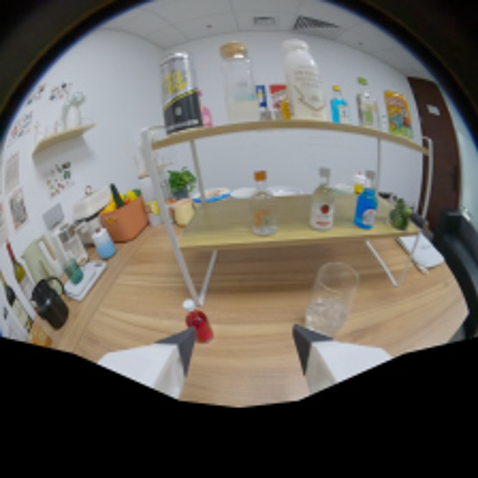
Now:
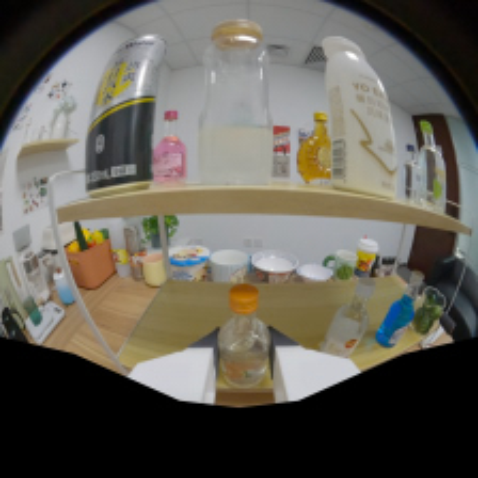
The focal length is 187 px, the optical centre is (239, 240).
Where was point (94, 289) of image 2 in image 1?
[131, 240]
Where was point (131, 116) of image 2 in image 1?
[189, 98]
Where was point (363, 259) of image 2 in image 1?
[359, 191]
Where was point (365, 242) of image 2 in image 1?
[360, 177]
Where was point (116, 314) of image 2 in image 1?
[156, 251]
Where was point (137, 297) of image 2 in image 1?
[172, 236]
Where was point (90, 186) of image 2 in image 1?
[173, 131]
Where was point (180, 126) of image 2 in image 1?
hidden
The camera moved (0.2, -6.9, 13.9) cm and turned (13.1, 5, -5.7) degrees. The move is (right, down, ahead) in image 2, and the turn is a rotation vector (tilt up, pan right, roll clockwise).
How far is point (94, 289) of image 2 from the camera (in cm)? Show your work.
Same point in image 1: (131, 240)
Lens distortion: too large to triangulate
Estimated depth: about 49.9 cm
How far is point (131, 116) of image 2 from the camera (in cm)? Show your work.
Same point in image 1: (189, 98)
Lens distortion: too large to triangulate
Estimated depth: about 8.1 cm
